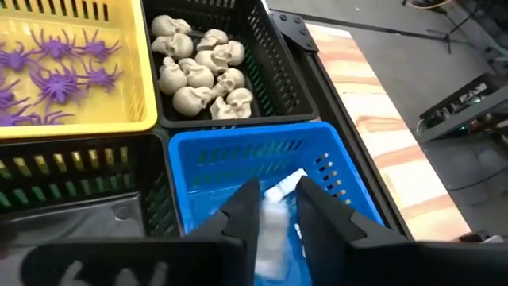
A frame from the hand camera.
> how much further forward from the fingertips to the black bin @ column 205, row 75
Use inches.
4.6 inches.
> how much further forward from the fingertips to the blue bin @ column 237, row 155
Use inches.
2.1 inches.
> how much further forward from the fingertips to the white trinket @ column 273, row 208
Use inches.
2.4 inches.
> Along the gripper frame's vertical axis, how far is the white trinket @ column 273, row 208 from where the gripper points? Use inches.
2.1 inches down.
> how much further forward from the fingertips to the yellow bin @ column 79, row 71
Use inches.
3.6 inches.
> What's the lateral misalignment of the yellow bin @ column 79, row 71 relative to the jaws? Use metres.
0.138 metres left.
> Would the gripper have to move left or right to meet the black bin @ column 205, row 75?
Left.
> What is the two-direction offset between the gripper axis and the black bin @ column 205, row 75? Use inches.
2.0 inches left, 1.3 inches up.
